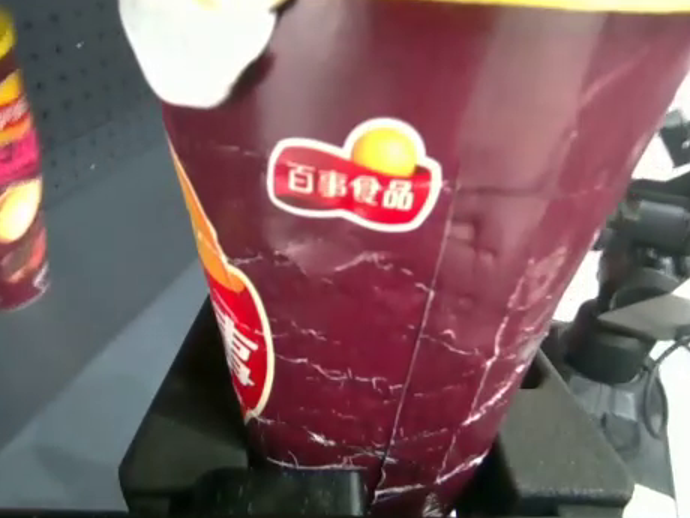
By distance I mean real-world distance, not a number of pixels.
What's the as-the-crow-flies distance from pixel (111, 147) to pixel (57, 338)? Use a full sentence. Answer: Taking depth into account, pixel (111, 147) and pixel (57, 338) are 23.1 centimeters apart.
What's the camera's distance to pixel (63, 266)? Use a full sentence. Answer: Along the camera's viewing axis, pixel (63, 266) is 39.9 centimeters out.
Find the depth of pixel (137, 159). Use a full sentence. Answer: The z-distance from the camera to pixel (137, 159) is 53.3 centimeters.
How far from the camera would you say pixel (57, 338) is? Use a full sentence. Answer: The distance from the camera to pixel (57, 338) is 35.0 centimeters.
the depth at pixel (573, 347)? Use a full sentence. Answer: Pixel (573, 347) has a depth from the camera of 53.9 centimeters.
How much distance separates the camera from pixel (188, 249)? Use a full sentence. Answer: Pixel (188, 249) sits 45.7 centimeters from the camera.
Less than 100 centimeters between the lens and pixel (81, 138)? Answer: yes
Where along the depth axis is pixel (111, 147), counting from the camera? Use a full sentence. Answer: The photo places pixel (111, 147) at a depth of 49.6 centimeters.
